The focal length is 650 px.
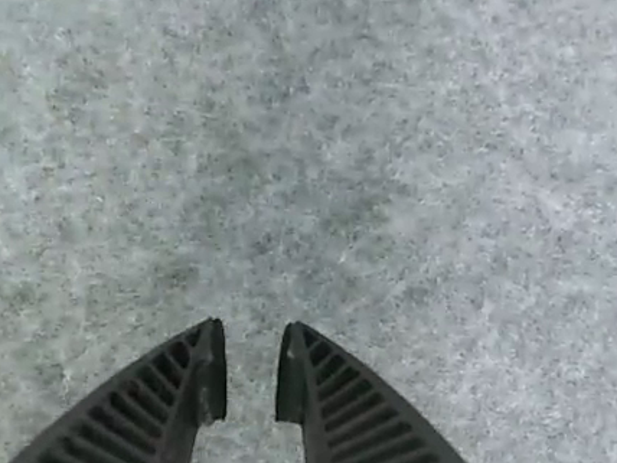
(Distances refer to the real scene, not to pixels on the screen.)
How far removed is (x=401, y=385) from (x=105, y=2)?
12.6 cm

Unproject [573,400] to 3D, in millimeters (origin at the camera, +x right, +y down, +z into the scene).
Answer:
(67, 43, 169)

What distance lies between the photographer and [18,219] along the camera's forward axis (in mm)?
160

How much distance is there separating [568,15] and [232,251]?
0.112 m

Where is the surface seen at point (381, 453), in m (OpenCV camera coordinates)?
(0.011, 0.032, 0.095)

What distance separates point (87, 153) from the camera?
6.47 inches

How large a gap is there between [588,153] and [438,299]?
5.7 cm

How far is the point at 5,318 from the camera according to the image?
0.515ft

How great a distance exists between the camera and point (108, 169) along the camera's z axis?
0.539 feet

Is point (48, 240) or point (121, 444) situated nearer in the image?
point (121, 444)

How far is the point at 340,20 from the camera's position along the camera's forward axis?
0.176 meters

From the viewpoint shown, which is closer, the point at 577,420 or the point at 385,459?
the point at 385,459

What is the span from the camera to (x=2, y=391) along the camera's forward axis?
154 mm

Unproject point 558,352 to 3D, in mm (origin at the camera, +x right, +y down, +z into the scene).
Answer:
(64, 31, 170)

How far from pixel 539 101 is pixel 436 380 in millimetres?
79

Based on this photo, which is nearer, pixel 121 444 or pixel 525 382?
pixel 121 444

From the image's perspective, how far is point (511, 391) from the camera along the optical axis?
0.550 feet

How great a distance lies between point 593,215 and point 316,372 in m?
0.099

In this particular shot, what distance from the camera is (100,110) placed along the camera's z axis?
166 millimetres

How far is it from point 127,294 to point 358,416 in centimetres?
7.9

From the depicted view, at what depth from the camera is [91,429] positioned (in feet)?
0.315
